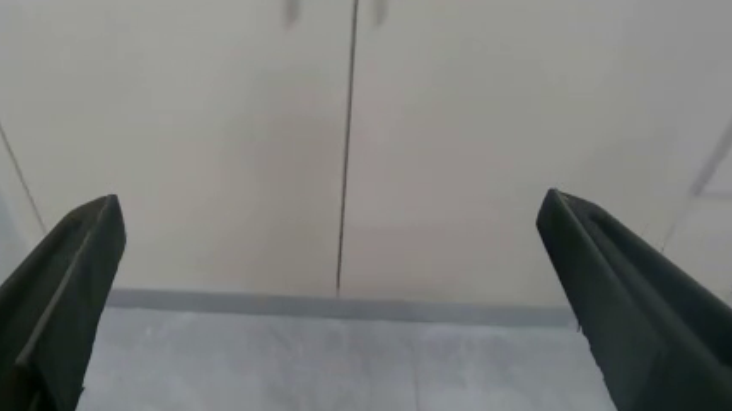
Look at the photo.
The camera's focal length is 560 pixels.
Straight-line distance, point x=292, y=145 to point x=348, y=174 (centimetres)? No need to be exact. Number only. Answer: 8
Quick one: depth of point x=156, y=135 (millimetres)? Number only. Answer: 604
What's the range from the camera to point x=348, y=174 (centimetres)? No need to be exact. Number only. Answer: 66
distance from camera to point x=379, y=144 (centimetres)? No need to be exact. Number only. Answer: 63
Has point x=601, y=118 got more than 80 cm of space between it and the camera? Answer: No.
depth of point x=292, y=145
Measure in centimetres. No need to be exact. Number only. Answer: 63
